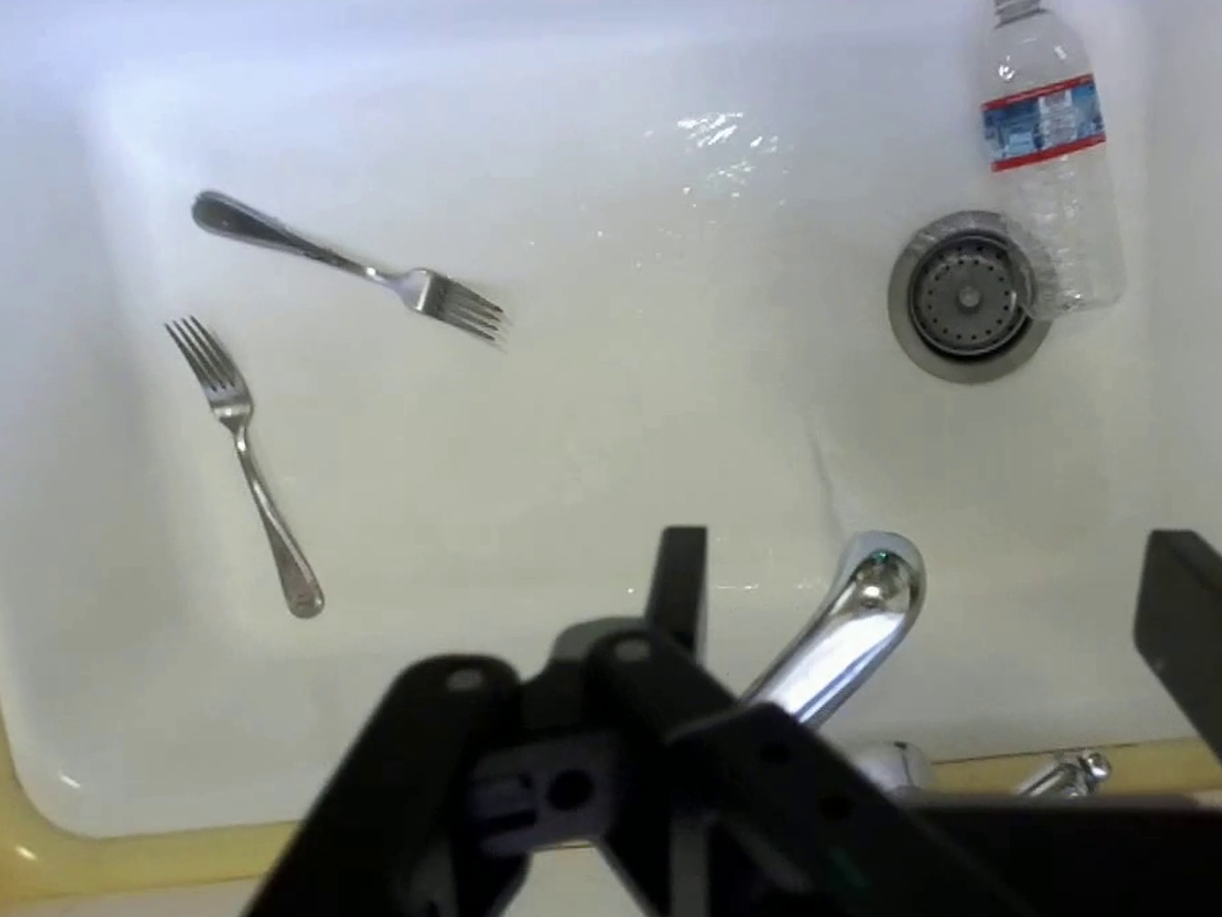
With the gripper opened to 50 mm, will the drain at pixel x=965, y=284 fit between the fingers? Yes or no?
no

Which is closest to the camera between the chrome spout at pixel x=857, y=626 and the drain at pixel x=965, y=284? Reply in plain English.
The chrome spout is closest.

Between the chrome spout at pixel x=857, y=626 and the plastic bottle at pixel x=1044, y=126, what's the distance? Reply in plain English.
Roughly 395 mm.

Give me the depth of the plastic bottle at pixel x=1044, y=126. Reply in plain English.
Somewhere near 580 mm.

